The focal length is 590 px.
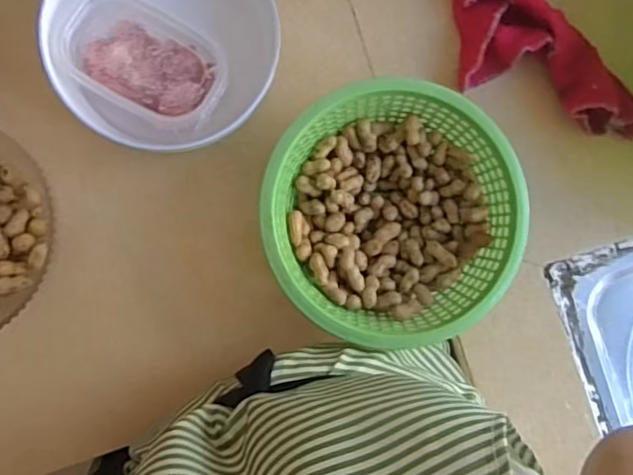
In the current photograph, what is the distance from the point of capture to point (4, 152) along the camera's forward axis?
465 millimetres

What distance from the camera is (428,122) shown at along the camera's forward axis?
1.577ft

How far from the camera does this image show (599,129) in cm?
51.5

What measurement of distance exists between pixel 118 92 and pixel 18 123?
124 mm

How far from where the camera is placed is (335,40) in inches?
20.84

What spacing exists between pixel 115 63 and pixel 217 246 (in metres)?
0.167

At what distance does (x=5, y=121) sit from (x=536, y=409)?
528 millimetres

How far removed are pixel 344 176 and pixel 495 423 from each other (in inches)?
10.31

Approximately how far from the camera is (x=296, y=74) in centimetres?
52.7

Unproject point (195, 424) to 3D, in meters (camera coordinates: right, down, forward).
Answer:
(-0.068, 0.107, 0.346)

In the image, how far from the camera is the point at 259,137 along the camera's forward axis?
522 millimetres

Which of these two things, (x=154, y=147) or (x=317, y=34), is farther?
(x=317, y=34)

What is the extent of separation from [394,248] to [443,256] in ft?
0.141

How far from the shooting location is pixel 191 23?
464mm

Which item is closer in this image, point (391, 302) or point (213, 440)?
point (213, 440)

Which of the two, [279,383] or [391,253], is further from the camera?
[391,253]

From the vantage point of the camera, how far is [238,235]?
524 mm

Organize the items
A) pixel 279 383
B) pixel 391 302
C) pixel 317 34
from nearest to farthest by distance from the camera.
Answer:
pixel 279 383
pixel 391 302
pixel 317 34

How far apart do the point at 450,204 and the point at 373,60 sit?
0.150 metres

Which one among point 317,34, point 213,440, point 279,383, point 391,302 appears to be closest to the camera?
point 213,440

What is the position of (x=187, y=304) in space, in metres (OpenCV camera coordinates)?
(-0.110, 0.058, 0.521)

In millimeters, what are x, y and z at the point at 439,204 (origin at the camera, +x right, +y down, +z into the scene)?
(104, -27, 491)

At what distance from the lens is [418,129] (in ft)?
1.553
